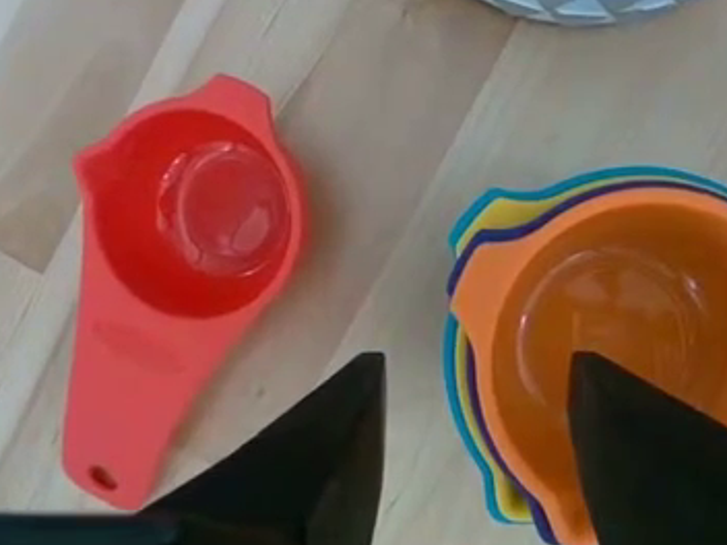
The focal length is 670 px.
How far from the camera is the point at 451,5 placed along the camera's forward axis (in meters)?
0.20

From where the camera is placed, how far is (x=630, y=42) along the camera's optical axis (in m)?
0.19

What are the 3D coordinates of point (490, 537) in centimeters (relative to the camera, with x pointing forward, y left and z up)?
(20.2, -3.9, -8.1)

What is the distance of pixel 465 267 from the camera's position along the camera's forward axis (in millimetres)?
143

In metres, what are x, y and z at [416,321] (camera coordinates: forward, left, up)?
(0.204, -0.016, -0.015)

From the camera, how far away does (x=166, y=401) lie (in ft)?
0.64

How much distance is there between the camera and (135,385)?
7.67 inches

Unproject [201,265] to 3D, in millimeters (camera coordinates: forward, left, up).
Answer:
(208, 49, 2)

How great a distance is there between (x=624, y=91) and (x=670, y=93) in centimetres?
1.4

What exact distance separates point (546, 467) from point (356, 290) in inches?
3.45

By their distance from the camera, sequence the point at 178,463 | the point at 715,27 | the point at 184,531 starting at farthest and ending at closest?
1. the point at 178,463
2. the point at 715,27
3. the point at 184,531

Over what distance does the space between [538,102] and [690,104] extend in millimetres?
46

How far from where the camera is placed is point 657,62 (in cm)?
19.2

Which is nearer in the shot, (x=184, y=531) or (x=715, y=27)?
(x=184, y=531)

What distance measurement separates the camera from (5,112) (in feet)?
0.73

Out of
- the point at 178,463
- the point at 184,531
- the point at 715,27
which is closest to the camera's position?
the point at 184,531

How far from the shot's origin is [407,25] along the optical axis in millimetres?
203

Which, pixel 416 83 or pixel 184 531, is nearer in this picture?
pixel 184 531

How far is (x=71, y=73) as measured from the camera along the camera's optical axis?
0.22 m

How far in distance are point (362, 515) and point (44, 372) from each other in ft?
0.56

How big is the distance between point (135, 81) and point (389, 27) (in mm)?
82

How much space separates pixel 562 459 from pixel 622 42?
126 mm

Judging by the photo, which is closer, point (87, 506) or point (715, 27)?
point (715, 27)
